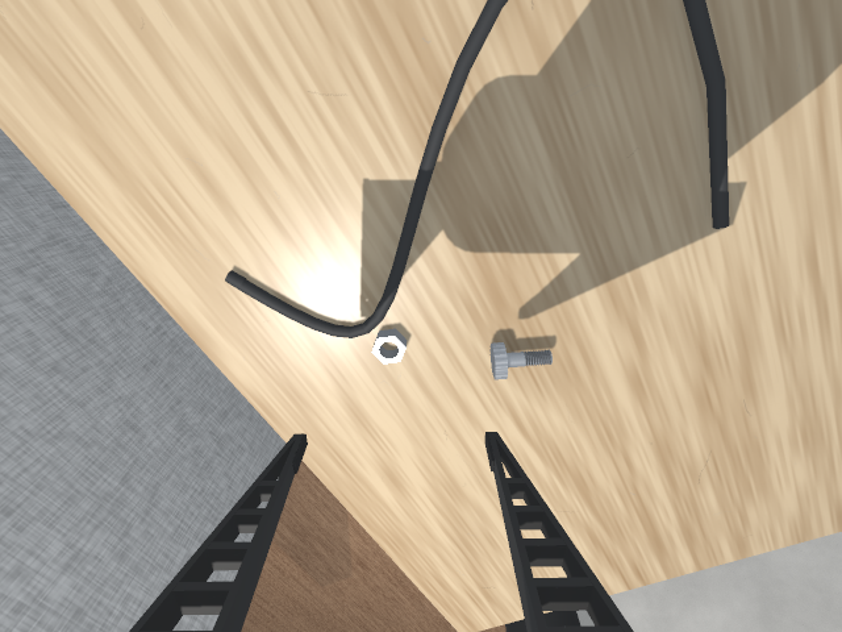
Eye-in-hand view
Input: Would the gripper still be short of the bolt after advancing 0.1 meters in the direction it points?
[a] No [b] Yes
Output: a
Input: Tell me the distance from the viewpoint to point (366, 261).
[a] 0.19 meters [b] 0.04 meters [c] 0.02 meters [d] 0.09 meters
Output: a
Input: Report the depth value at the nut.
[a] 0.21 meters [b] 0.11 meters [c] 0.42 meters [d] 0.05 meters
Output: a
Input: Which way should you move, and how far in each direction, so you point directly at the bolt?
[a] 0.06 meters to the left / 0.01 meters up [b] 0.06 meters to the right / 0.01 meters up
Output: b
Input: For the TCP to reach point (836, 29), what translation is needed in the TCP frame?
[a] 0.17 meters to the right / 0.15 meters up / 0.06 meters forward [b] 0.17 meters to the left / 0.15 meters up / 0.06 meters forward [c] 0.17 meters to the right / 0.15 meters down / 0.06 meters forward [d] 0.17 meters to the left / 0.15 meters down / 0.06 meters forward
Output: a
